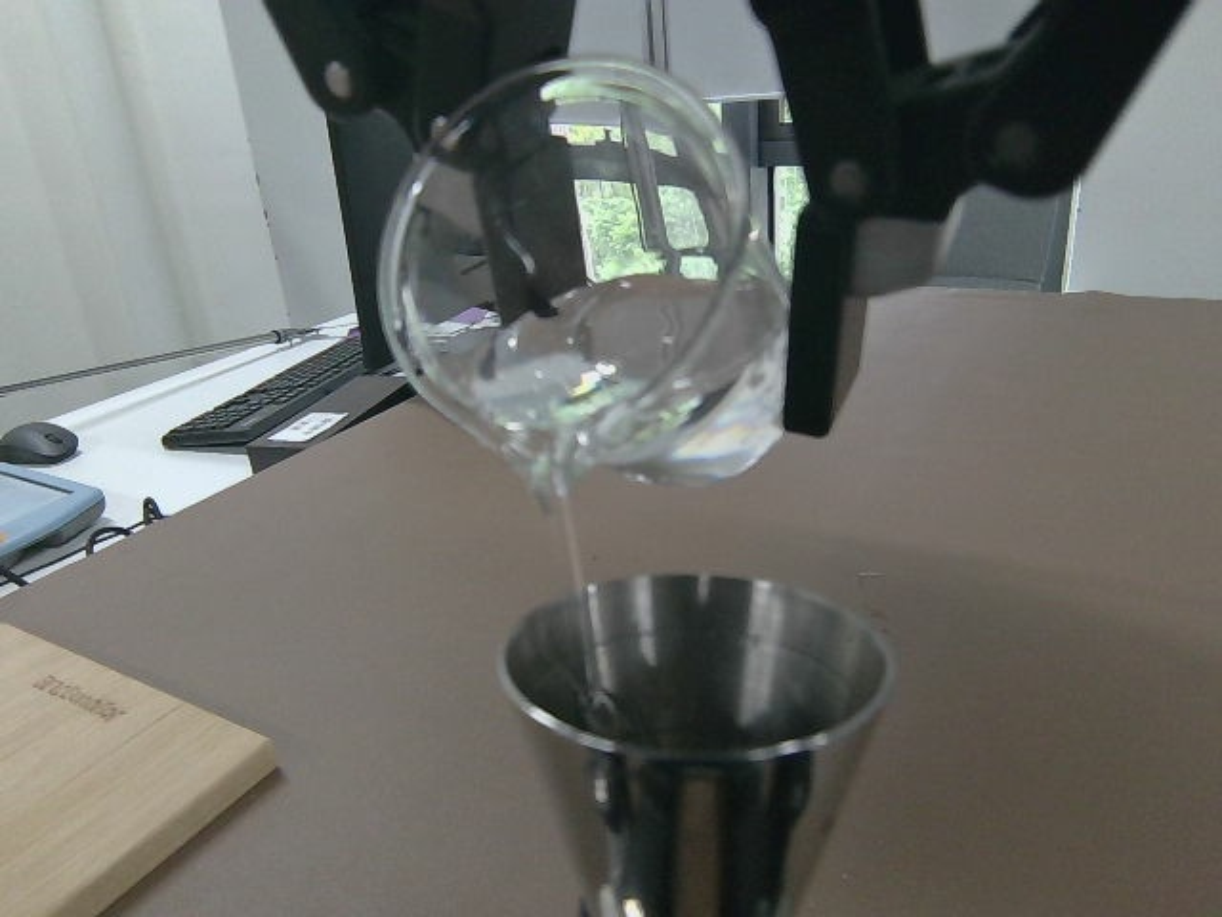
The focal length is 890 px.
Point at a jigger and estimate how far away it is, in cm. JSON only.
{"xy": [697, 768], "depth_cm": 9.0}
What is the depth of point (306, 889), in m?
0.356
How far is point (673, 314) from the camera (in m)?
0.115
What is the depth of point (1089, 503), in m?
0.598
